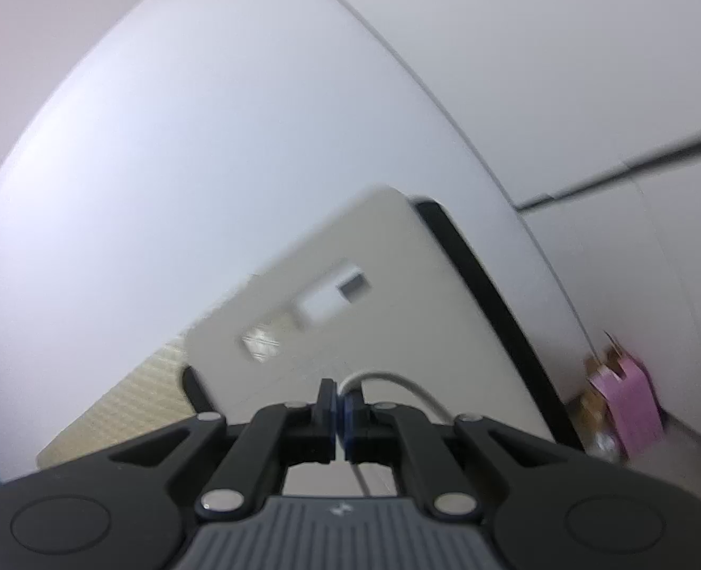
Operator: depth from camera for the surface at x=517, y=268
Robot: 1.25 m
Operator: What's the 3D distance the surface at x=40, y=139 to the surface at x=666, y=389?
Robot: 2.64 m
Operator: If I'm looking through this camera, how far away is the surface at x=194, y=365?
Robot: 0.41 m
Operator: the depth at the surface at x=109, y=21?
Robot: 1.28 m
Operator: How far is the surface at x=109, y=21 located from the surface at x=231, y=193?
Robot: 1.14 m
